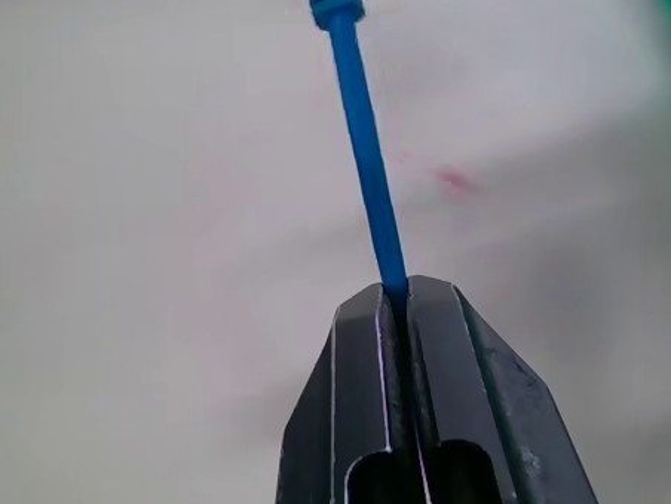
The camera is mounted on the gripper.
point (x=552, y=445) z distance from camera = 0.062 m.
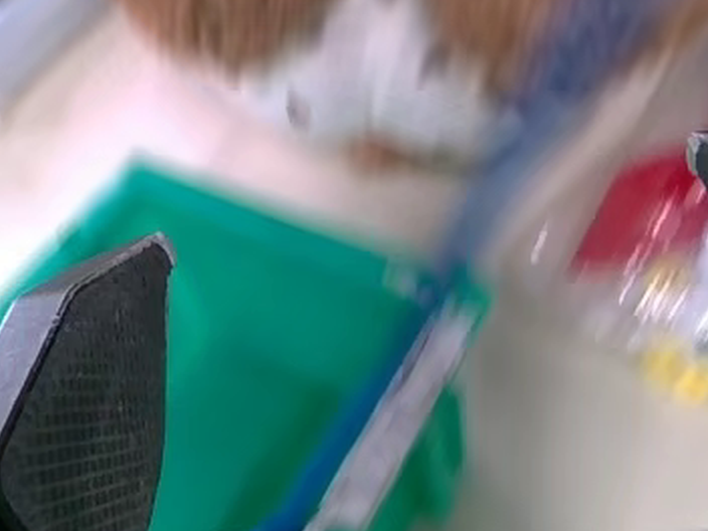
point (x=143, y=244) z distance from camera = 0.102 m.
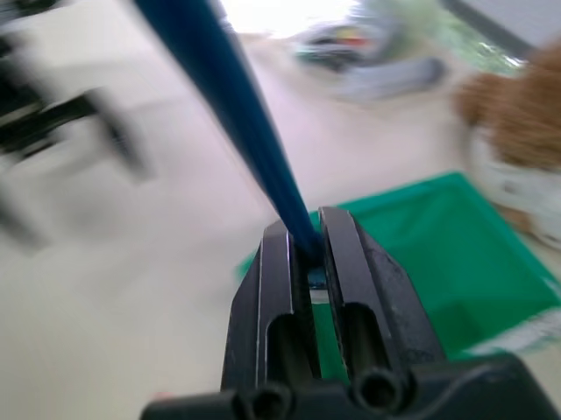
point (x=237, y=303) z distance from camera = 0.068 m.
